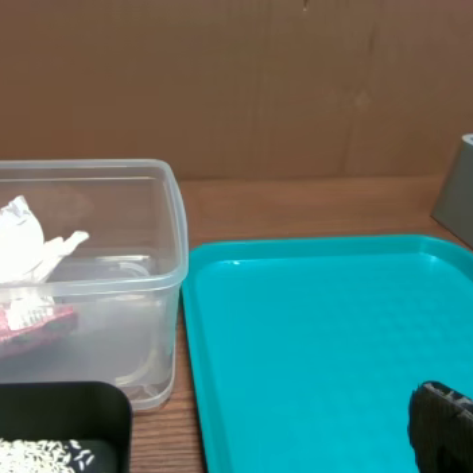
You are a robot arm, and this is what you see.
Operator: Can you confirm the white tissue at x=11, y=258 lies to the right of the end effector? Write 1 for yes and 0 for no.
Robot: 0
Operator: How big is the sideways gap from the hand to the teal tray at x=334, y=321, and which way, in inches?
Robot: 4.4 to the right
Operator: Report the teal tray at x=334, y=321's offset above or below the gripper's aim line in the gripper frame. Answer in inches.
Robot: 6.0 down
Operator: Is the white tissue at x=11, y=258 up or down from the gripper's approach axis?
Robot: down
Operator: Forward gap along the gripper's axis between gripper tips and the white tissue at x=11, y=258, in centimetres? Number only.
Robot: 23.2
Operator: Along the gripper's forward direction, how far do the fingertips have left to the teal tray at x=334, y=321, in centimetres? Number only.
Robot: 23.6
